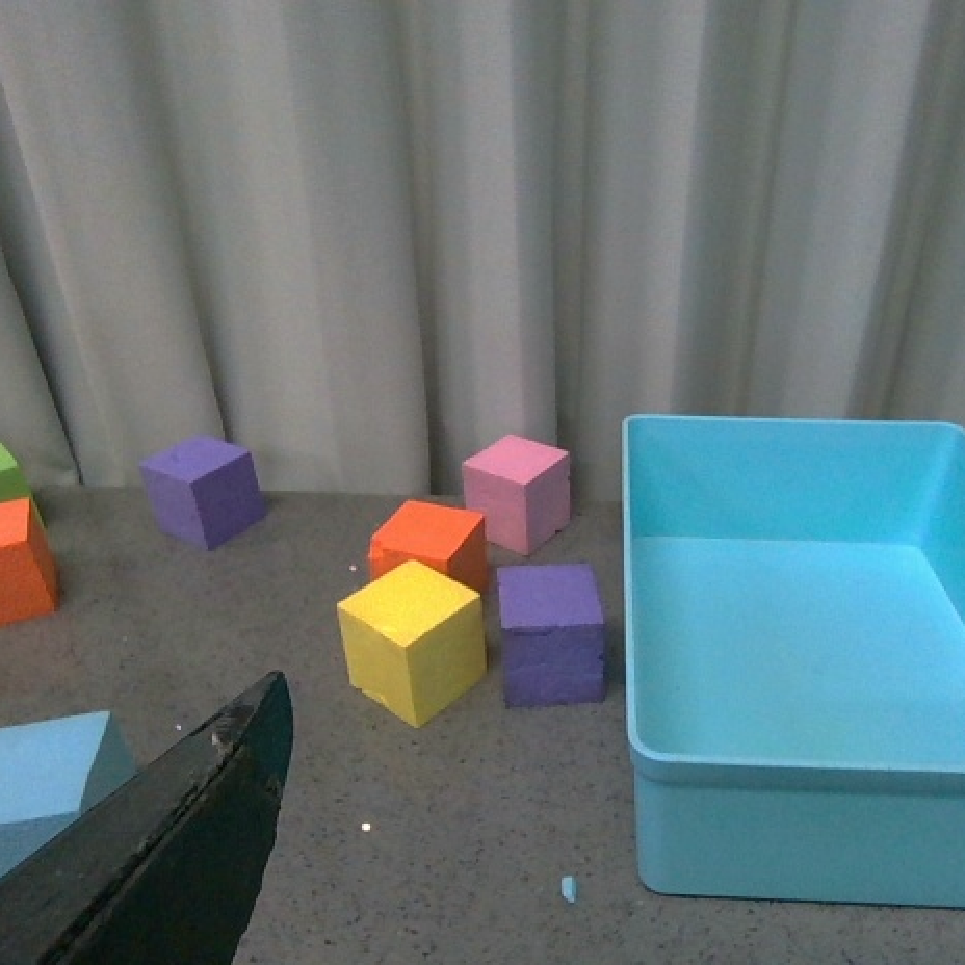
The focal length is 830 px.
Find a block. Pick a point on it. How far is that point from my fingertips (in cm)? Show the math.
Where the fingertips would meet: at (613, 695), depth: about 10.0 cm
Block: at (414, 639), depth: about 44.7 cm
Ahead = object depth - fingertip depth = 44.7 - 10.0 = 34.7 cm
Right of the fingertips: about -8.0 cm
Down from the fingertips: about 4.8 cm
Distance = sqrt(ahead^2 + right^2 + down^2) = sqrt(34.7^2 + (-8.0)^2 + 4.8^2) = 35.9 cm
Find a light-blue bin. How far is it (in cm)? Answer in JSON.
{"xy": [835, 572], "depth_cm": 60.7}
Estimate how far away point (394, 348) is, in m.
0.659
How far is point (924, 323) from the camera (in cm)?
67.6
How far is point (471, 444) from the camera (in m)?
0.719
